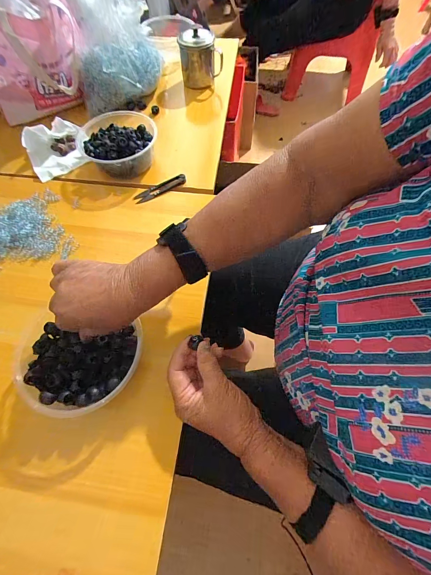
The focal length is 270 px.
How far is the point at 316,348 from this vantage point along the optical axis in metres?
0.273

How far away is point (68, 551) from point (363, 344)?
13.79 inches

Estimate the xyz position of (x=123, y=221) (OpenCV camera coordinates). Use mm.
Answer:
(-159, -113, 465)

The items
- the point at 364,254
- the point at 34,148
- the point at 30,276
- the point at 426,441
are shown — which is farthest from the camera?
the point at 34,148

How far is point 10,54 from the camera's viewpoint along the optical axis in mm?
481

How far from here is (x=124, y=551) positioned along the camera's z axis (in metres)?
0.271

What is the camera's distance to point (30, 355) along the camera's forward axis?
31.7cm

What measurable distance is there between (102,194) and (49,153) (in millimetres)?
170

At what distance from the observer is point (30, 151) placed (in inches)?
20.70

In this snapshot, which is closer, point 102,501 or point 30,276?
point 102,501

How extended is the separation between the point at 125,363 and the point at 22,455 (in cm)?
15.9

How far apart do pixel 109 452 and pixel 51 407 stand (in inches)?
3.38

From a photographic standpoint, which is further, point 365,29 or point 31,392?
point 365,29

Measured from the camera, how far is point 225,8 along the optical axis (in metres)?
1.936

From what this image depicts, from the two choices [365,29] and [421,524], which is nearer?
[421,524]

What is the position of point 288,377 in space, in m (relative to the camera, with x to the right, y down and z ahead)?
(0.086, 0.107, 0.320)

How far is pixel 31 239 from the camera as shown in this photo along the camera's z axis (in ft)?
1.445

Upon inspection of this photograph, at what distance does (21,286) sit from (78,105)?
453 millimetres

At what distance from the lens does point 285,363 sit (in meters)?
0.325

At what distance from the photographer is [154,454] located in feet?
1.023

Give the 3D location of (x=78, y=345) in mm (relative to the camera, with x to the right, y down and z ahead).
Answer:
(-169, 72, 334)

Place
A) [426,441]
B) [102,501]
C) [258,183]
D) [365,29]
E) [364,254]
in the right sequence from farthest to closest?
[365,29]
[102,501]
[258,183]
[364,254]
[426,441]

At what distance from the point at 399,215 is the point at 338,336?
0.102 meters
